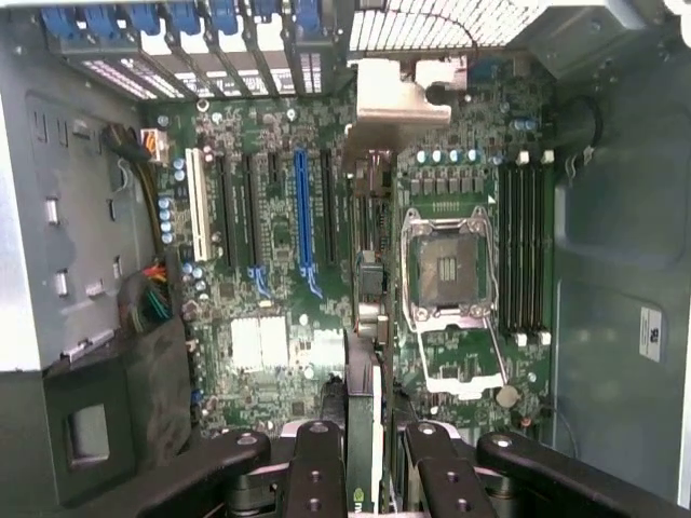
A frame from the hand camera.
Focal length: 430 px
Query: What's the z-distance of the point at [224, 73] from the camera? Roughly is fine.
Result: 273 mm
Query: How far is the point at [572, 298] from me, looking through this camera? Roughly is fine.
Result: 335 mm
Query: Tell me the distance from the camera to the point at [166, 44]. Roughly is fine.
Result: 223 mm
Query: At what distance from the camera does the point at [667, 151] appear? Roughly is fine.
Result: 224 mm
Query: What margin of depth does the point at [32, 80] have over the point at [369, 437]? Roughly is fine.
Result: 84 mm
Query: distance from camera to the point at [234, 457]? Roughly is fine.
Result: 91 mm
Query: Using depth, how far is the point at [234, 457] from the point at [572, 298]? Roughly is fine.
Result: 319 mm
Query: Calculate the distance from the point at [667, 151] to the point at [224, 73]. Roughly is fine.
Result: 263 mm
